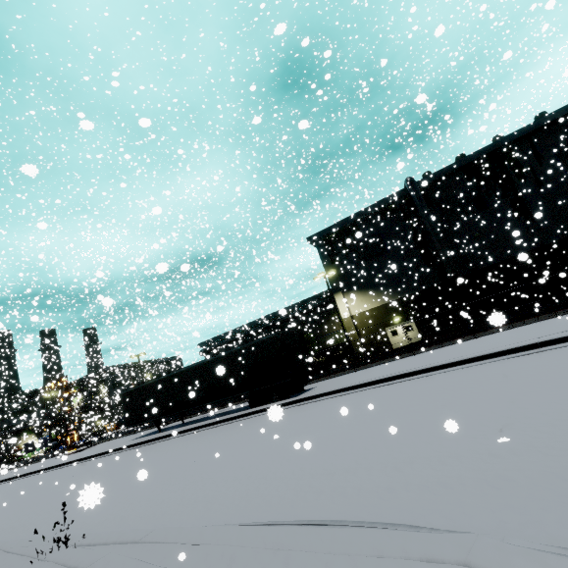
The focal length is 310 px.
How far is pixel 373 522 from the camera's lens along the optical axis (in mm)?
3274

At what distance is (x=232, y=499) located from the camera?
5.43m

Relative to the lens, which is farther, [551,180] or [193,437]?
[551,180]

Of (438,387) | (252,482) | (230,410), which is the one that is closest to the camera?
(252,482)

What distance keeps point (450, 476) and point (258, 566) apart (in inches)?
102

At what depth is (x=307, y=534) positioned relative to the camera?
2994 mm

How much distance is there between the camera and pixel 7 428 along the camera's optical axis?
6672 cm

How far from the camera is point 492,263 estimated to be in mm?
30786

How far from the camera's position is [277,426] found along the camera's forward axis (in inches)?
450

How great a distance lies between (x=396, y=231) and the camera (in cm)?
3506

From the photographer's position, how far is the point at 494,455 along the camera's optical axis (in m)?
4.10

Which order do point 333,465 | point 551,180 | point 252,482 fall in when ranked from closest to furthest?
1. point 333,465
2. point 252,482
3. point 551,180

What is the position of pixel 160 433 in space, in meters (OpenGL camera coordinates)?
(-8.71, -10.52, -21.54)

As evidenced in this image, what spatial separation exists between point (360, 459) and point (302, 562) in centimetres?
310

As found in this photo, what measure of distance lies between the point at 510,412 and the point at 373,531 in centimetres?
418

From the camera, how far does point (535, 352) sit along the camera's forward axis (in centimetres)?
992

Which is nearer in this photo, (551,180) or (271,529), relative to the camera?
(271,529)

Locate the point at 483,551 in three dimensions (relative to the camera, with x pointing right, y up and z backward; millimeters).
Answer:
(1355, -1831, -2138)

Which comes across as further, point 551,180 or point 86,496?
point 551,180

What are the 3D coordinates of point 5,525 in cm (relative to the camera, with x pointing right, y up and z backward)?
(-847, -735, -910)

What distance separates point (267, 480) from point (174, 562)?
282 cm

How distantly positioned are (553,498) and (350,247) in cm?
3536

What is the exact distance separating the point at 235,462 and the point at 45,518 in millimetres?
5744
